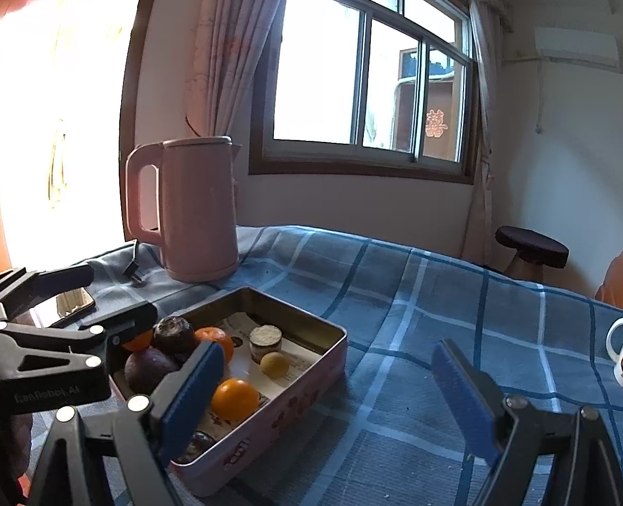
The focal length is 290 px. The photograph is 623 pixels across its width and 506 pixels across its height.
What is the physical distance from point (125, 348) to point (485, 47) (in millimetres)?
2606

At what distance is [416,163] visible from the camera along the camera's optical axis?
178.5cm

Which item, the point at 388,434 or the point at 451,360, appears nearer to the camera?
the point at 451,360

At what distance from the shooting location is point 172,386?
0.081 meters

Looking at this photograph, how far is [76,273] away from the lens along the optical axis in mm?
172

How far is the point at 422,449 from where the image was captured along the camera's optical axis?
0.592 ft

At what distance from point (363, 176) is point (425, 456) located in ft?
4.813

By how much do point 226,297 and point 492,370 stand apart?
1.060 ft

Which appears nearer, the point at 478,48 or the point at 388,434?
the point at 388,434

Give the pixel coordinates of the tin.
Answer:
(286,309)

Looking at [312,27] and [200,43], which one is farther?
[312,27]

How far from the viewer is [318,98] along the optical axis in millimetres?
1329

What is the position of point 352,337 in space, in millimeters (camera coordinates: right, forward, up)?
(48, 334, -101)

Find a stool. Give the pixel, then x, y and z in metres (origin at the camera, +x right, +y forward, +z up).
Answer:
[531,248], at (1.469, 1.532, 0.048)

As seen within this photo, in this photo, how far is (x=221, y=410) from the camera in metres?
0.199

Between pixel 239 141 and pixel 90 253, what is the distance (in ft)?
2.593

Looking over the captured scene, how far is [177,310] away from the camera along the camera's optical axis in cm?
35.6

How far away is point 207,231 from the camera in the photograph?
43.3 cm

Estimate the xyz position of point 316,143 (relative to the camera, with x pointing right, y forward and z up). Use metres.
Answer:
(0.019, 1.362, 0.545)
